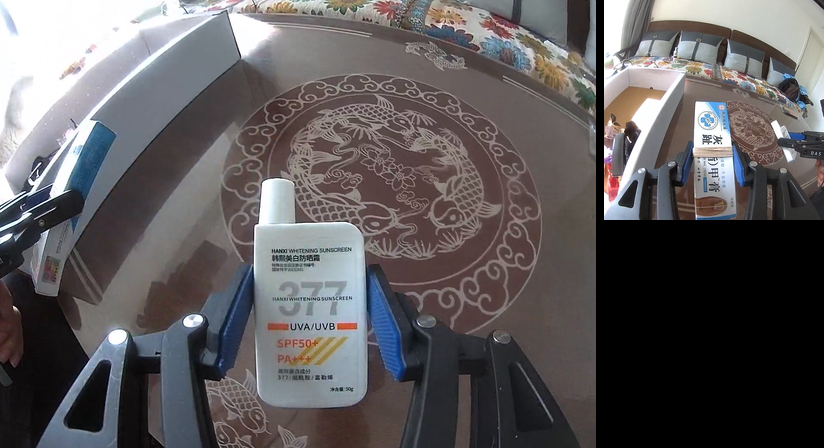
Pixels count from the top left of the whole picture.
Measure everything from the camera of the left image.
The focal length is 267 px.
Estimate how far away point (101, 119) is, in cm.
24.6
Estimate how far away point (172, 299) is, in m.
0.217
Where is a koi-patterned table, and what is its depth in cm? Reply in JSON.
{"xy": [390, 146], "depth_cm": 27.4}
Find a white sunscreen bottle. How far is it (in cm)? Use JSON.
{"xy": [309, 337], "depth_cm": 10.0}
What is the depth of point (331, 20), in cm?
47.0
